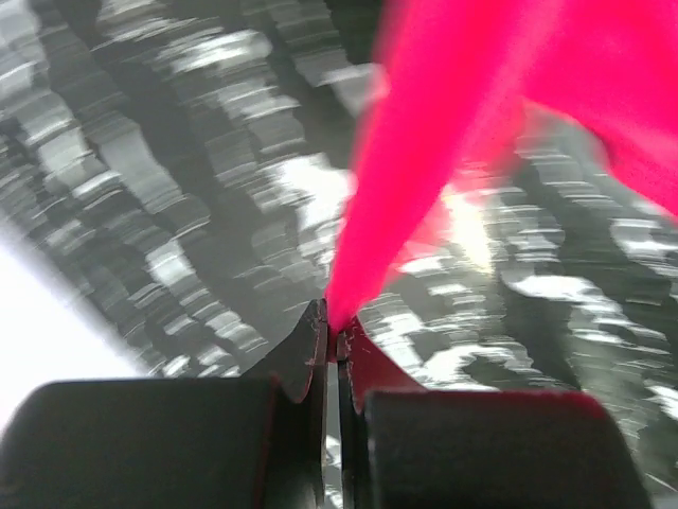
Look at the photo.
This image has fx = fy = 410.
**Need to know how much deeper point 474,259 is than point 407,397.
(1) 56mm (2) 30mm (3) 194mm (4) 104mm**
(3) 194mm

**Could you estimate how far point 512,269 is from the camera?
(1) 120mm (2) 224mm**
(2) 224mm

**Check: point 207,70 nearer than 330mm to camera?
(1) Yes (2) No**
(1) Yes

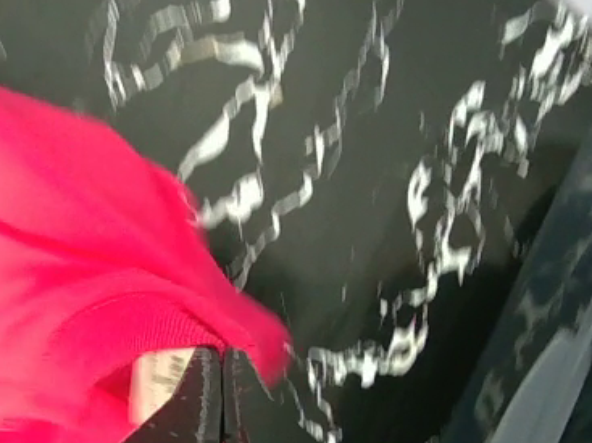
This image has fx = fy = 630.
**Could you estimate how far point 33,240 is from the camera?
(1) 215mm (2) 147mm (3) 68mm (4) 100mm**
(1) 215mm

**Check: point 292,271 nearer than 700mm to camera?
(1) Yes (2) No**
(1) Yes

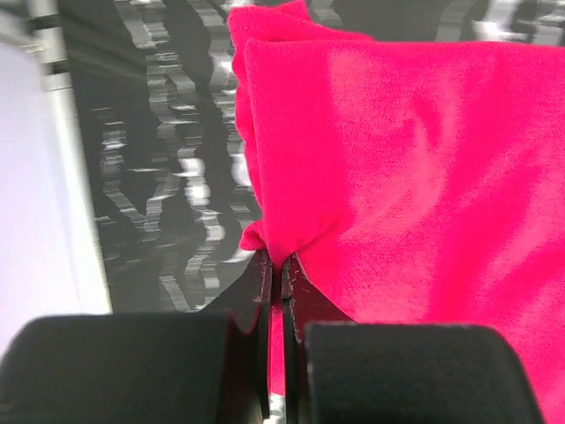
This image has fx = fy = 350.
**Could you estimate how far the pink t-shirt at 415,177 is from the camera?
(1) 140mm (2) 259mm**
(1) 140mm

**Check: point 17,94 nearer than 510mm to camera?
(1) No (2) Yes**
(2) Yes

